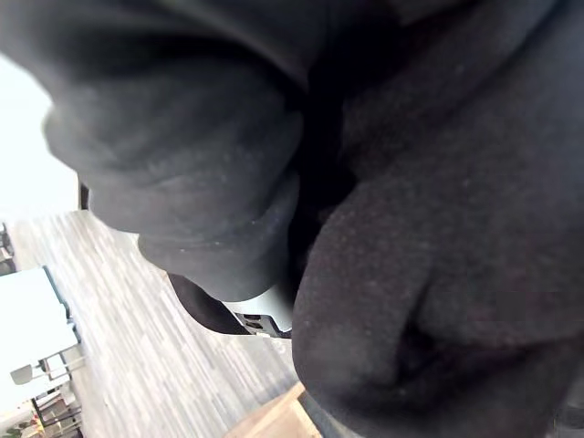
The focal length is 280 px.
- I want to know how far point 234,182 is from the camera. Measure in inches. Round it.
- 2 in
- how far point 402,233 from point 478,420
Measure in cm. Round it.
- 4 cm
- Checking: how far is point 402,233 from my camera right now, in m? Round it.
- 0.06 m
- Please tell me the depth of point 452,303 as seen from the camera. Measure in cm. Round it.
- 6 cm
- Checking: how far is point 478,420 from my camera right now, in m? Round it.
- 0.06 m
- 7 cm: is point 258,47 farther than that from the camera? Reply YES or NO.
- NO
